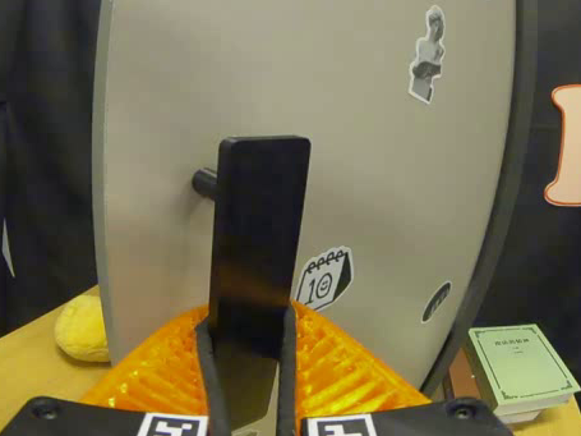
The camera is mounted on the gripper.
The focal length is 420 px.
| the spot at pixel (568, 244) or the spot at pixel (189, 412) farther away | the spot at pixel (568, 244) |
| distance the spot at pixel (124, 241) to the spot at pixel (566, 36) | 899 mm |
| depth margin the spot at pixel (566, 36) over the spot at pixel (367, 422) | 539 mm |
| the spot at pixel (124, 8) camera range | 84 mm |
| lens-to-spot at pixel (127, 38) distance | 88 mm |
